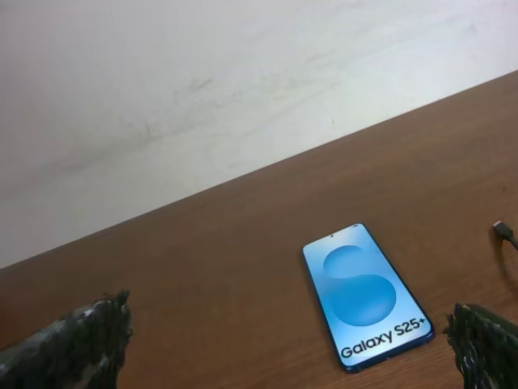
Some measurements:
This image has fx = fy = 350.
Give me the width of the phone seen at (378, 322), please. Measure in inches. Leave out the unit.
2.9

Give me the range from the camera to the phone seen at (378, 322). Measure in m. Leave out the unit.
0.278

